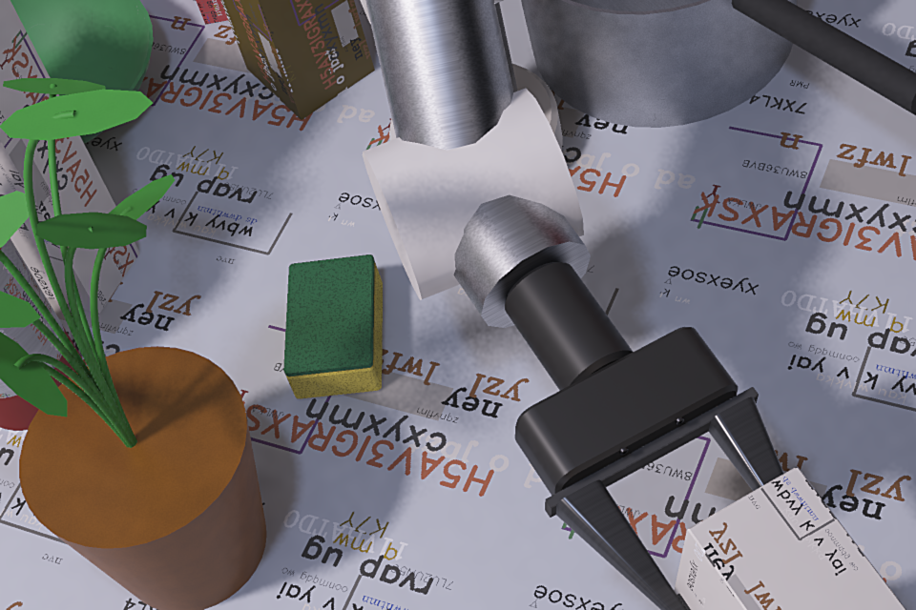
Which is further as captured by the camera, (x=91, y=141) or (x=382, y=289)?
(x=91, y=141)

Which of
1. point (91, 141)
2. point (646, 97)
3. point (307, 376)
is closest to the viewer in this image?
point (307, 376)

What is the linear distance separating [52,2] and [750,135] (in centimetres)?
55.7

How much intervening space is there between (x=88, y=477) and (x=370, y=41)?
47.6 cm

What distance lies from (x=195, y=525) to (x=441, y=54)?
0.29m

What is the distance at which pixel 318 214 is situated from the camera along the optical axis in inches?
49.60

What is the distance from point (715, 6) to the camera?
3.818 ft

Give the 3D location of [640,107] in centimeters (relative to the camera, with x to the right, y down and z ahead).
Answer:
(12.7, -13.8, 123.8)

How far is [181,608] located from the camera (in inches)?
42.57

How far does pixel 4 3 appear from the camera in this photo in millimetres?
1062

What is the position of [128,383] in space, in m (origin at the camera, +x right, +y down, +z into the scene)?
(-0.194, 0.046, 1.046)

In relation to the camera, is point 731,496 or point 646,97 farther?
point 646,97

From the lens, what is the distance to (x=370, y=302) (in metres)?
1.16

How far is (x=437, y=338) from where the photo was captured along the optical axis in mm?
1179

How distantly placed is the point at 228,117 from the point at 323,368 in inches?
10.93

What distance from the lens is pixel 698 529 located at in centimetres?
82.1

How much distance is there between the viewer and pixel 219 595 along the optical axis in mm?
1080
